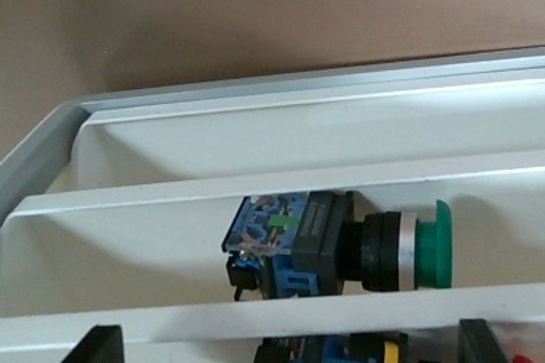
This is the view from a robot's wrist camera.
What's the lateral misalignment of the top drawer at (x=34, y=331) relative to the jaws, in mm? 78 mm to the left
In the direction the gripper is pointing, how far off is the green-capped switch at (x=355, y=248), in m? 0.04 m
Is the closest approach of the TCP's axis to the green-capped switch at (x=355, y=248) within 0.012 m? Nope
